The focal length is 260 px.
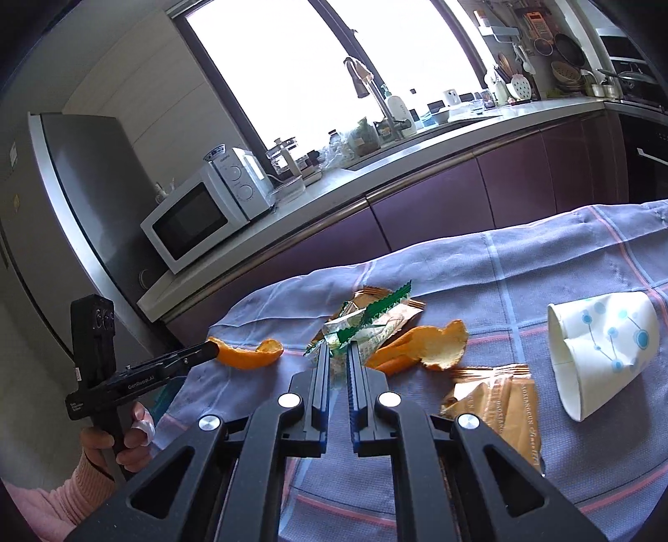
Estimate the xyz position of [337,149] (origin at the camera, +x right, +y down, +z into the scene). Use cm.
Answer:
(0.9, -59.2, 97.5)

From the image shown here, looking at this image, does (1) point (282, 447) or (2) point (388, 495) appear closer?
(1) point (282, 447)

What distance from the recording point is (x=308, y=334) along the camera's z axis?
0.303m

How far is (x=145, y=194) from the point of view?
34.35 inches

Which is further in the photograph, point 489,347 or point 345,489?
point 489,347

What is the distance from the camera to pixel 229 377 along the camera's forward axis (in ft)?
1.005

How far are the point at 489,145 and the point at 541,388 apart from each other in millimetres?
682

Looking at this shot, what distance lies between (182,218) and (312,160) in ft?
1.966

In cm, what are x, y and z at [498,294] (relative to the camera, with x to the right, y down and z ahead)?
(15.4, 0.6, 20.7)

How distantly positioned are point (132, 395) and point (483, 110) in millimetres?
1465

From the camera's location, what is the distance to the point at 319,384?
0.300ft

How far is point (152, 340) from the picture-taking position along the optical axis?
2.140 ft

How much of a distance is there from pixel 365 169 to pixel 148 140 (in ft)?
3.573

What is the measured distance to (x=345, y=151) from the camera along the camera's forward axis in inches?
38.05

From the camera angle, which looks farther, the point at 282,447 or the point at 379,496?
the point at 379,496

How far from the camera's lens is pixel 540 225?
0.747 ft

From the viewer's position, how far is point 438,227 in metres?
0.631

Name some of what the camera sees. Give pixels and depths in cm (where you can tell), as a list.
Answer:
- microwave (201,213): 73.0 cm
- gold snack wrapper (501,400): 12.0 cm
- tipped paper cup (606,350)
